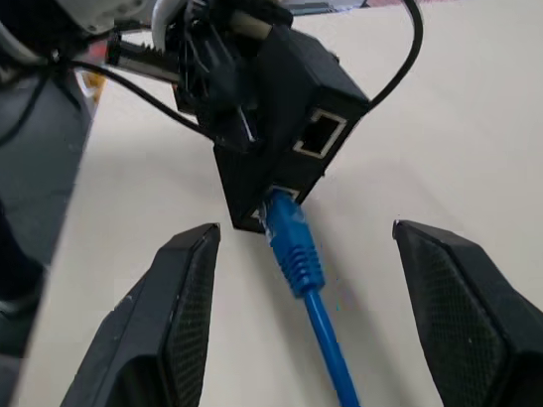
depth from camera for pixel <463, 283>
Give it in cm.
Looks like 7.0 cm.
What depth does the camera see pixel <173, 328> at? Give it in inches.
About 2.5 in from the camera.
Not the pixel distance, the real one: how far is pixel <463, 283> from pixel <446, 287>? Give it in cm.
Looks like 0.5 cm.
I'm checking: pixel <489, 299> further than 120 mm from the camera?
nope
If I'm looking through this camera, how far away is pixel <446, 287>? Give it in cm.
I'd say 7.5 cm.
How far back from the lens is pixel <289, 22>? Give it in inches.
Around 6.8 in.
